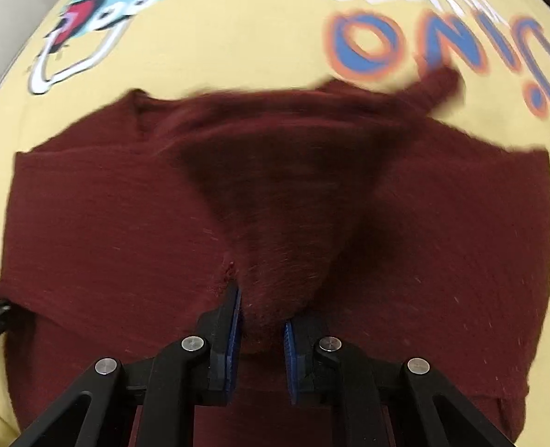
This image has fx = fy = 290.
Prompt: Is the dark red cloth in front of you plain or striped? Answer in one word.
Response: Plain

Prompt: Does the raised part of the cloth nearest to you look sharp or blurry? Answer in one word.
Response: Blurry

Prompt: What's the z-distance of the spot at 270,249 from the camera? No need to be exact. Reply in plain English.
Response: Approximately 126 millimetres.

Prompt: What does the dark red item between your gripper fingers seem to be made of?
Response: It seems to be made of soft fabric.

